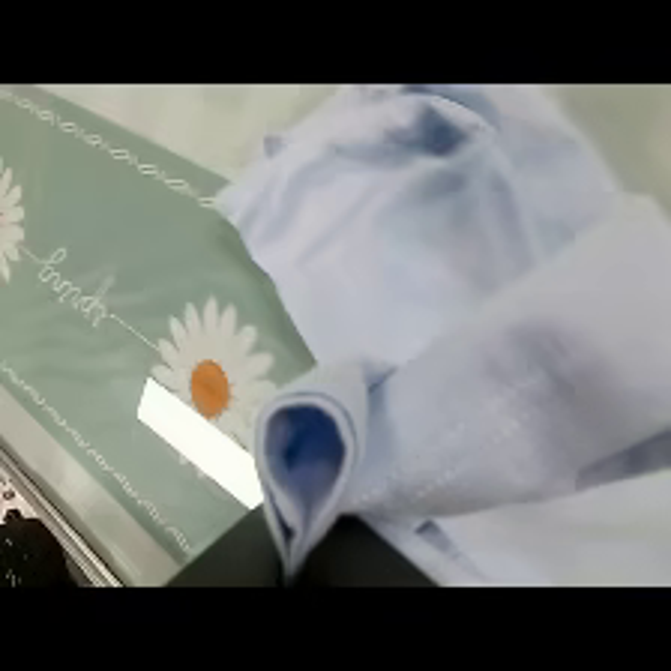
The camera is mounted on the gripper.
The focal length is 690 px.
lens-to-spot at (184, 357) distance ... 0.507 m
lens-to-spot at (247, 169) distance ... 0.446 m
lens-to-spot at (211, 411) distance ... 0.493 m
lens-to-spot at (247, 106) distance ... 0.447 m
lens-to-spot at (202, 208) distance ... 0.481 m
